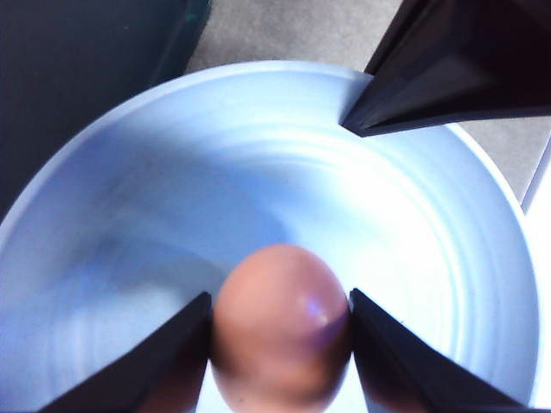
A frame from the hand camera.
Find the depth of the surface at (399,28). I need it in inches. 4.3 inches
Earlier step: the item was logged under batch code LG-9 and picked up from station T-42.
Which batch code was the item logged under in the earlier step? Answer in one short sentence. The item was logged under batch code LG-9.
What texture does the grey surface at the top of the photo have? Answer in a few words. Fine, speckled grain
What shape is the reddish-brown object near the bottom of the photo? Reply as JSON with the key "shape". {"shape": "oval"}
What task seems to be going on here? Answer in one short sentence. The gripper seems to be moving a brown egg into or out of a pale round dish.
